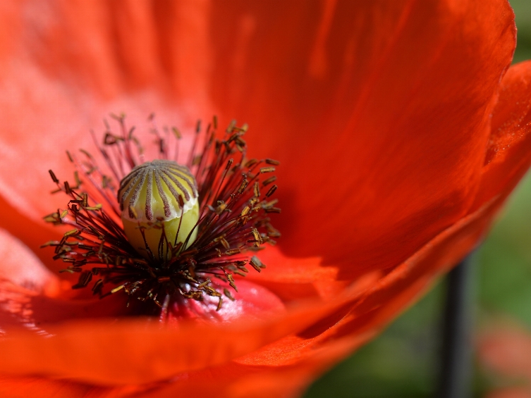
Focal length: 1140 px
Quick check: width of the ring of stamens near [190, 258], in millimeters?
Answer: About 24 millimetres.
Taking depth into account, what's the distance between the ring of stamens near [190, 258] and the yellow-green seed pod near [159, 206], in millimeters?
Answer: About 6 millimetres.
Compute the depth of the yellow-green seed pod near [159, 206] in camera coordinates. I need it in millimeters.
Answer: About 113 millimetres.
